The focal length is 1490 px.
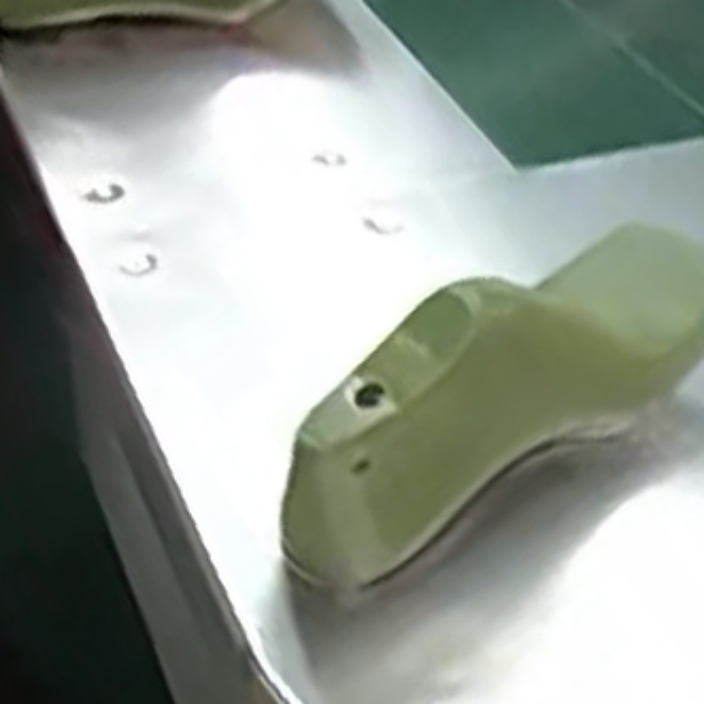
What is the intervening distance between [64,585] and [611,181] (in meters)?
0.761

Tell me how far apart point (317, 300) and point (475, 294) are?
0.796 ft

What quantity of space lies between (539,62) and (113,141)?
3.471ft

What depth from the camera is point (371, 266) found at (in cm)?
77.4

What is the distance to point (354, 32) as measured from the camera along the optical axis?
995 mm

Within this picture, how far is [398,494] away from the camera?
0.527m

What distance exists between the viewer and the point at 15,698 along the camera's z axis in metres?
1.393

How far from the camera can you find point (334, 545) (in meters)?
0.531

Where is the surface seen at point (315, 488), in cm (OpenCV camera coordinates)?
(-1.2, 4.7, 51.5)

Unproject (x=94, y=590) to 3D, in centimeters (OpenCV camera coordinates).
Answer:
(-23.4, 21.9, 138.9)

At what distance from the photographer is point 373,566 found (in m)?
0.540

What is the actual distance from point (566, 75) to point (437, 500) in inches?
58.01

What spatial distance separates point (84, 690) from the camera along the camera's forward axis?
1.390 meters

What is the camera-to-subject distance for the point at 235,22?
0.960 m

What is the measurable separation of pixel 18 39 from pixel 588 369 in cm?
52.0

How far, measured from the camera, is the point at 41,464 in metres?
1.382

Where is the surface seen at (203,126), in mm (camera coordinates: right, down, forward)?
(-97, -148, 1003)
